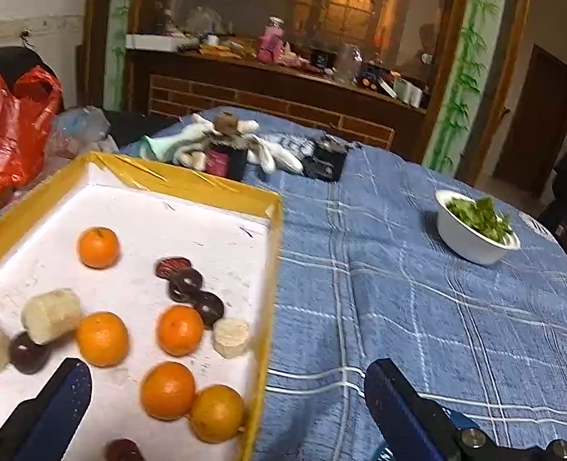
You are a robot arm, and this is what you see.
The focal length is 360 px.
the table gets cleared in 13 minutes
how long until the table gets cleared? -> it gets cleared in 13 minutes.
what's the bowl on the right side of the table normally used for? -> holding or serving food
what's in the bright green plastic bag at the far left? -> the bag at the far left is red, not green, and i can't tell what's in it.
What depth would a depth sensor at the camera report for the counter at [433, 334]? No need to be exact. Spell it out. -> thirty-one centimetres
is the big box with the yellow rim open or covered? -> it's open at the top, so you can see what's inside.
